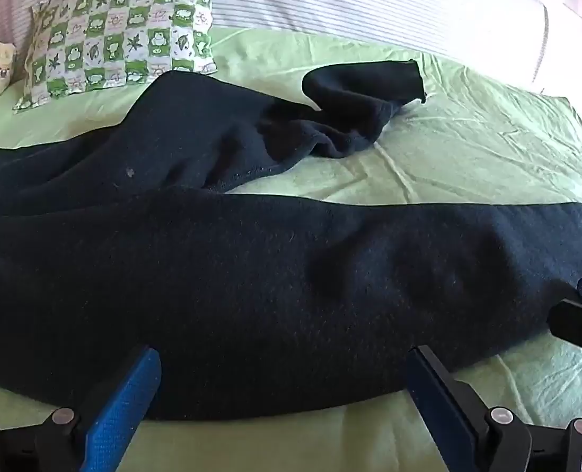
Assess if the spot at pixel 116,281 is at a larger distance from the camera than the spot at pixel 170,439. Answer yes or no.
Yes.
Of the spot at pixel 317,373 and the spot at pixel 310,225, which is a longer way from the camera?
The spot at pixel 310,225.
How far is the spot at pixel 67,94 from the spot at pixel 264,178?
395 mm.
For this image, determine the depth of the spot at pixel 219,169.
260 mm.
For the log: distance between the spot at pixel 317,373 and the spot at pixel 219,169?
182 mm.
